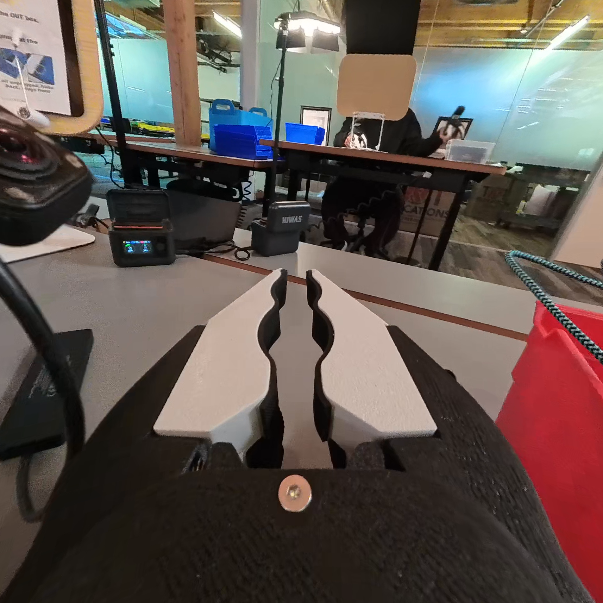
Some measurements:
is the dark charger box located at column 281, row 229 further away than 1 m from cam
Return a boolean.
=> false
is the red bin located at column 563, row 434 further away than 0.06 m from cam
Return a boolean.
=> true
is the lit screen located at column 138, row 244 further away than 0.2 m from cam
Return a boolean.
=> true
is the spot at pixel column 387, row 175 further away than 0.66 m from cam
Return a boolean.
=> true
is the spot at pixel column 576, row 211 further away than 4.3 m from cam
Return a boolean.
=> false
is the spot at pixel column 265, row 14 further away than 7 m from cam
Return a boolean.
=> false
